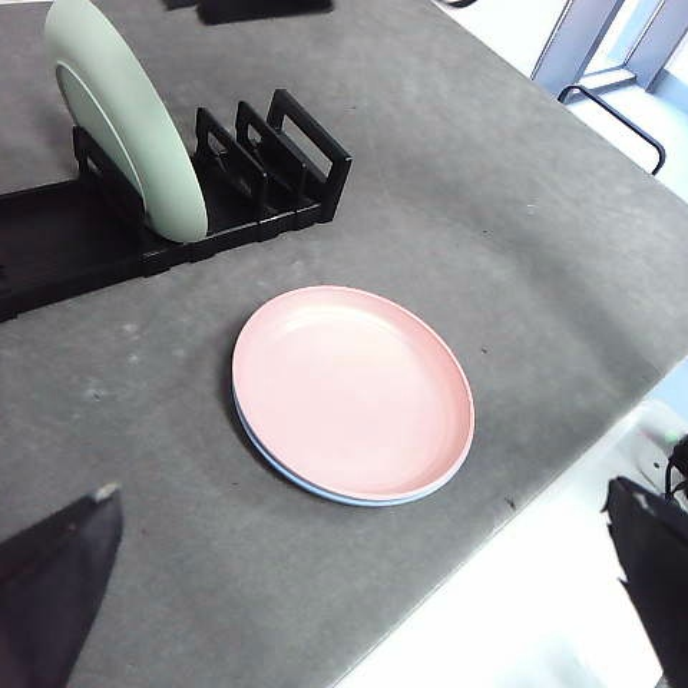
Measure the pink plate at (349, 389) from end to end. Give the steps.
Actual size ≈ 20.2 cm
Edges: (237, 339), (467, 454)
Apparent size = √((467 - 237)² + (454 - 339)²) = 257 px
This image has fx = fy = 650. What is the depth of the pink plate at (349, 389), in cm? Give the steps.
Depth = focal length × actual size / apparent size = 650 × 20.2 / 257 = 51.1 cm
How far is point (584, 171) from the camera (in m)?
0.928
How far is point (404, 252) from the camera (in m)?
0.693
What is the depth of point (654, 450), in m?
0.617
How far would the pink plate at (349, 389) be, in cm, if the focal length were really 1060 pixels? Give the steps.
Depth = focal length × actual size / apparent size = 1060 × 20.2 / 257 = 83.3 cm
